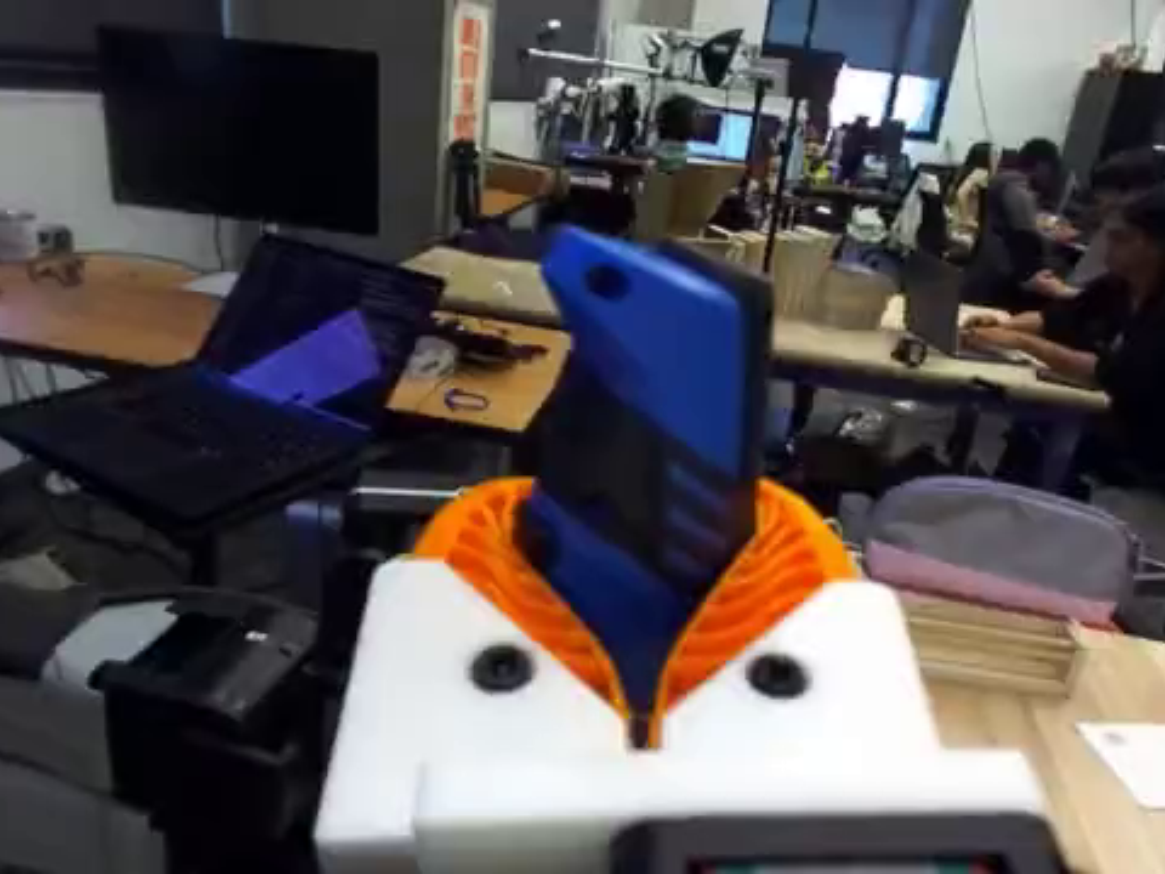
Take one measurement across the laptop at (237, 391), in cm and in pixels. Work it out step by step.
Real span ≈ 41.5 cm
Opposite edges: (85, 486), (425, 275)
Apparent span = √((425 - 85)² + (486 - 275)²) = 400 px
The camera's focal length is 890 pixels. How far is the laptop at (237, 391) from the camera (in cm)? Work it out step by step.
Distance = focal length · real span / apparent span = 890 · 41.5 / 400 = 92.3 cm
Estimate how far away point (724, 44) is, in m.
5.319
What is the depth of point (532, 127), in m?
4.286
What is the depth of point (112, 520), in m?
2.258
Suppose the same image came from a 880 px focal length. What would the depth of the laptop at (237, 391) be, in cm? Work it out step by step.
Distance = focal length · real span / apparent span = 880 · 41.5 / 400 = 91.3 cm
